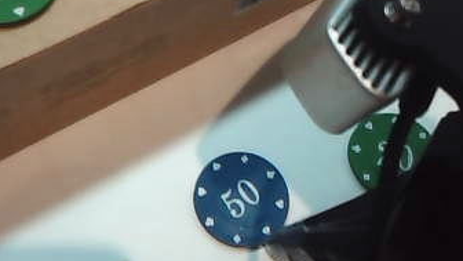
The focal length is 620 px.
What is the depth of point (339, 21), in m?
0.147
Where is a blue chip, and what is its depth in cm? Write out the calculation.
Position in the image: (243, 198)
Endpoints: (209, 231), (273, 166)
Size in pixels = √((273 - 209)² + (231 - 166)²) = 91 px
True size ≈ 3.8 cm
Depth = focal length × true size / size in pixels = 620 × 3.8 / 91 = 25.9 cm
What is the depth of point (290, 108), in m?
0.274
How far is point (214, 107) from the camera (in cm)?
27.2
